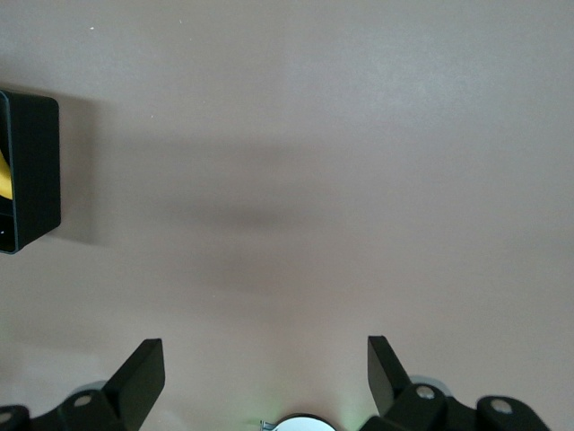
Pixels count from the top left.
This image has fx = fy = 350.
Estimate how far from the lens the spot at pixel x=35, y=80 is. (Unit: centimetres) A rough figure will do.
55 centimetres
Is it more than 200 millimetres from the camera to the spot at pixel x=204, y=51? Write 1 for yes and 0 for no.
1
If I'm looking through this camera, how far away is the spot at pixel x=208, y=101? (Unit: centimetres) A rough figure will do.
53 centimetres
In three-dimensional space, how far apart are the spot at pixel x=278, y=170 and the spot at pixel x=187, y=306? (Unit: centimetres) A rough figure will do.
31 centimetres
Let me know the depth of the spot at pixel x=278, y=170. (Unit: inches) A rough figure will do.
21 inches
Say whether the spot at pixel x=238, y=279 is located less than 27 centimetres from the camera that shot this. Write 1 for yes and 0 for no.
0
